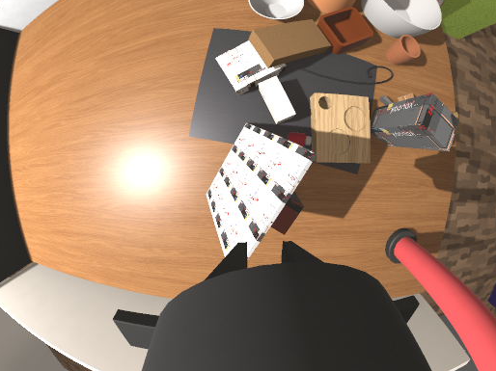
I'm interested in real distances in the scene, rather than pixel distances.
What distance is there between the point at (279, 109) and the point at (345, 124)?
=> 12.7 cm
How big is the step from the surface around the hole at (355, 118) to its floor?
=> 0.6 cm
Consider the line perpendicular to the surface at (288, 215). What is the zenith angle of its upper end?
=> 0 deg
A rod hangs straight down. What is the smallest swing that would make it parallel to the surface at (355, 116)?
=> 90 deg
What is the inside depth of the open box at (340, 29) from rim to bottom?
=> 3.9 cm
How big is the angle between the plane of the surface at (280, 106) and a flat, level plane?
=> 0 deg
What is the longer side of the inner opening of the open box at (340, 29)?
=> 8.3 cm
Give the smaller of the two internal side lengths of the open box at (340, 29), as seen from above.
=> 6.6 cm
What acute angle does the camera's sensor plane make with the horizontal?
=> 11 deg
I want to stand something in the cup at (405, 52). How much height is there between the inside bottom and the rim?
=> 6.7 cm
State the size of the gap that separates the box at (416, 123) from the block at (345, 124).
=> 1.0 cm
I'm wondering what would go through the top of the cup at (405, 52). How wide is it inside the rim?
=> 4.6 cm
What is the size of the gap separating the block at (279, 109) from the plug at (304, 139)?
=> 2.6 cm
